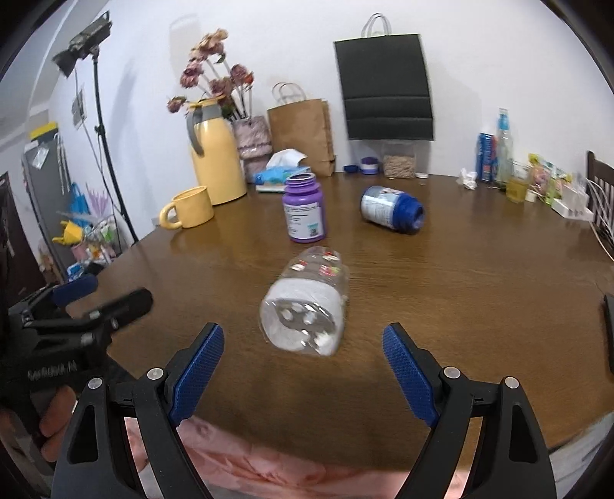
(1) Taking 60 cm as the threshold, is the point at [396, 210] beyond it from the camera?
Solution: No.
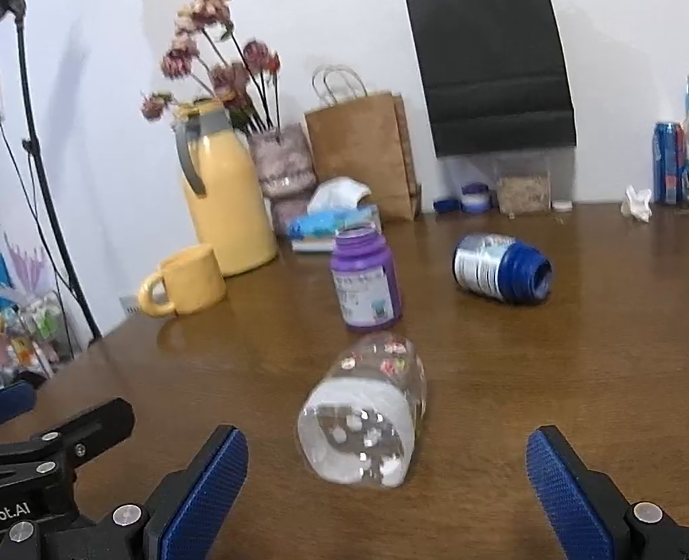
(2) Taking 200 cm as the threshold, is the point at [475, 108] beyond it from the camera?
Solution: No.
